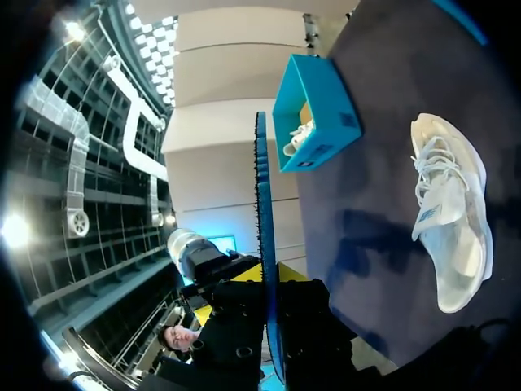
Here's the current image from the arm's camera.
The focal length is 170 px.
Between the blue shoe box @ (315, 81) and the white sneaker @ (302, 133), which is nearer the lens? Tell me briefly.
That would be the blue shoe box.
